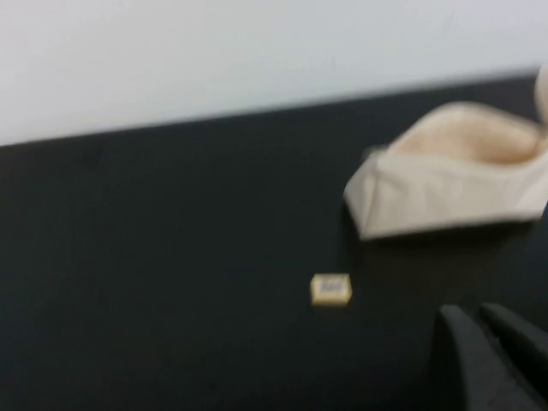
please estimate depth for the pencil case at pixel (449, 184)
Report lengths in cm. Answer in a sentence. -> The image puts the pencil case at pixel (449, 184) at a depth of 45.5 centimeters.
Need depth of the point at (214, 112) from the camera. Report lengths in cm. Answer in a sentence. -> In camera coordinates, the point at (214, 112) has a depth of 62.6 centimeters.
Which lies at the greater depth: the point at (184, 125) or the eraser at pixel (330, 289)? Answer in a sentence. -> Between the point at (184, 125) and the eraser at pixel (330, 289), the object deeper in the scene is the point at (184, 125).
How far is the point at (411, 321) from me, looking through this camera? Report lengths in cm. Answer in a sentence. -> The distance between the lens and the point at (411, 321) is 44.9 centimeters.
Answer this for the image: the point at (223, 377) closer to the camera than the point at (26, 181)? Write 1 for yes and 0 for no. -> 1
